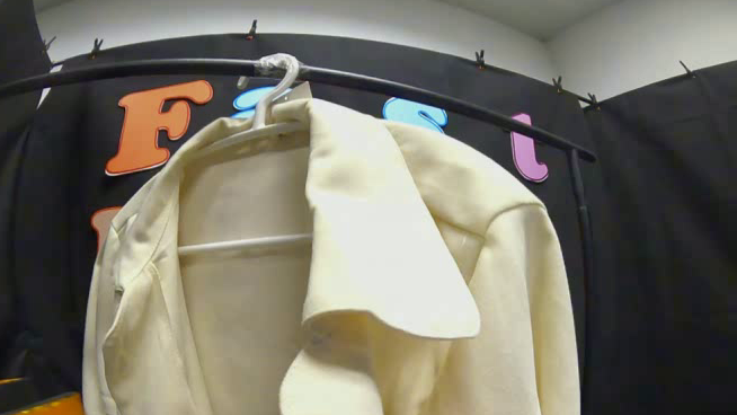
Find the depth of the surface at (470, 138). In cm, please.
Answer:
108.1 centimetres
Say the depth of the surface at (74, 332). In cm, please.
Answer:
63.8 centimetres
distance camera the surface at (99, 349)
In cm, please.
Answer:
24.4 centimetres
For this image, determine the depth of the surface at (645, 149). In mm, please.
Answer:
1125 millimetres
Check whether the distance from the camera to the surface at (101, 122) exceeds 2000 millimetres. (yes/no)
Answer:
No
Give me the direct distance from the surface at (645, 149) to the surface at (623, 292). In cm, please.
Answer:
66.3 centimetres
